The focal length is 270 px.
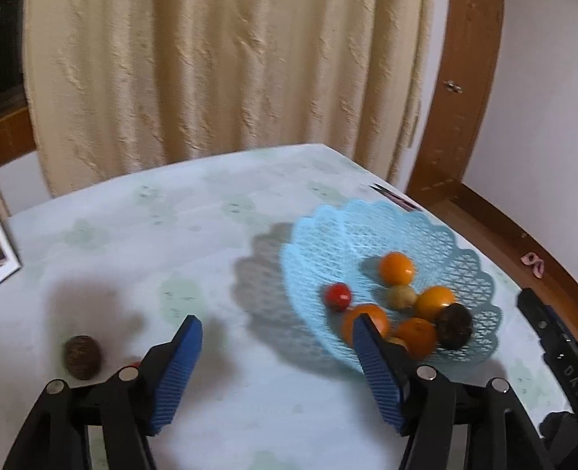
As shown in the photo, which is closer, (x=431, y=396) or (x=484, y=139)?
(x=431, y=396)

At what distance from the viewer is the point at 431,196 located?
6.091 ft

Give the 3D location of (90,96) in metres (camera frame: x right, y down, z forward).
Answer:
(-0.408, -0.298, 0.404)

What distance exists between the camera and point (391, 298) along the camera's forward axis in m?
0.24

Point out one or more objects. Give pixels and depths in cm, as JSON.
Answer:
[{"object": "lone fruit", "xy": [81, 357], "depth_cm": 15.5}]

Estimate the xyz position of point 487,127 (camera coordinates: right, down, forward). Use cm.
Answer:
(166.6, -90.9, 170.7)

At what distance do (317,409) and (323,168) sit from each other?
399 mm

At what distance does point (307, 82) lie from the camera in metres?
0.69

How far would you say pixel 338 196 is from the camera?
0.41 m

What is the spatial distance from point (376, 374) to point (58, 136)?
26.55 inches

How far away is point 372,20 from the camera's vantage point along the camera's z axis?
0.60 m

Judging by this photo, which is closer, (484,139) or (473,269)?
(473,269)

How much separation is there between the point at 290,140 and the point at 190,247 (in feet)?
2.03

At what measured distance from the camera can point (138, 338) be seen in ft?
0.65

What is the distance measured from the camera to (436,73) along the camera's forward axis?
1089mm

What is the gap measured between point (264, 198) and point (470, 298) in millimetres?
293

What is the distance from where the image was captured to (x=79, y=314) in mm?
203

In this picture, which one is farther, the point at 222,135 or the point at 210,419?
the point at 222,135
